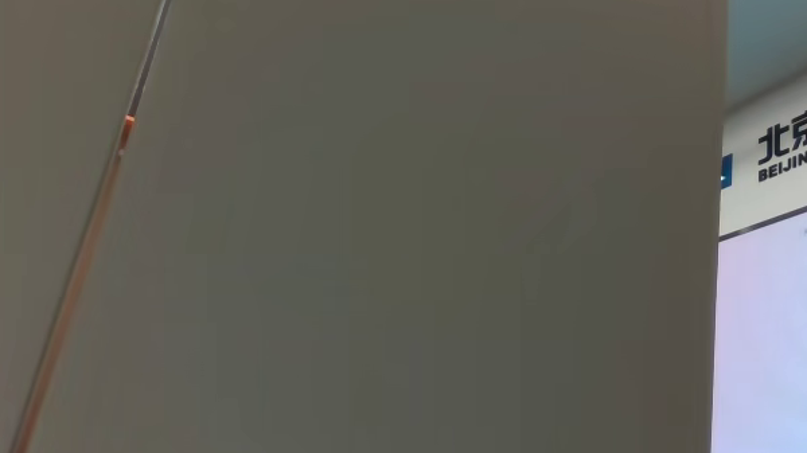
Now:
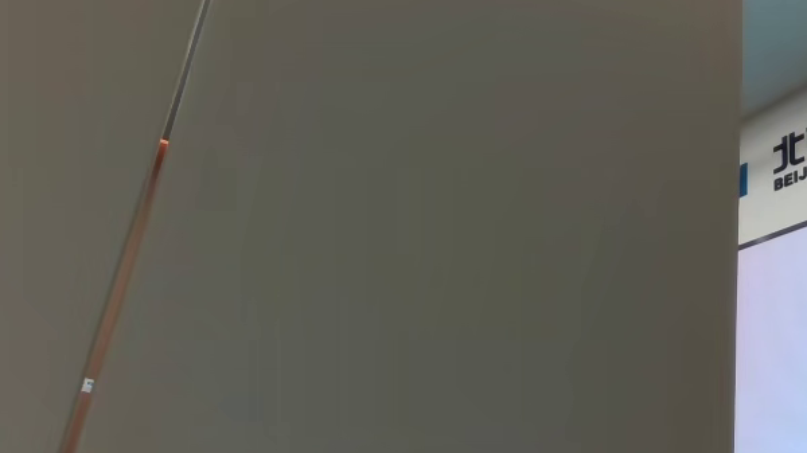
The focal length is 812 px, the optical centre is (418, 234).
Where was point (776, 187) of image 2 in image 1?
[761, 178]
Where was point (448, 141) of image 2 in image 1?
[424, 130]
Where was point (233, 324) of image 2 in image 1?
[197, 319]
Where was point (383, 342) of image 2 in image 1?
[355, 337]
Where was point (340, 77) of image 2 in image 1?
[313, 62]
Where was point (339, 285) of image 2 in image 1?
[309, 278]
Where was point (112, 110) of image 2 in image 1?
[70, 95]
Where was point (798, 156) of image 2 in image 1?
[783, 148]
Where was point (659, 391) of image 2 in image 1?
[638, 388]
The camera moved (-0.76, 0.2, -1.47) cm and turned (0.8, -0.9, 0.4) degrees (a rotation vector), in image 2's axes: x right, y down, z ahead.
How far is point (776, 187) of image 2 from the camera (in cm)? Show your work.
Same point in image 1: (761, 178)
Lens distortion: small
With the camera's turn undone = (761, 178) rotated by (-0.8, 0.9, -0.4) degrees = (775, 187)
Parallax in x = 775 - 776 = -1 px, too small to triangulate
Depth: about 608.2 cm
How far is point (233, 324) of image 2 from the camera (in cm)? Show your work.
Same point in image 1: (197, 319)
Lens distortion: small
With the camera's turn undone = (197, 319) rotated by (-0.8, 0.9, -0.4) degrees = (211, 332)
Parallax in x = 211 - 233 = -22 px
Pixels from centre = 211 - 418 = -207 px
Depth = (focal length * move right - pixels from centre * move ahead) / parallax = (812 * (-0.76) - (-207) * (-1.47)) / (-22) = (-617.12 - 304.29) / (-22) = -921.41 / (-22) = 41.9 cm
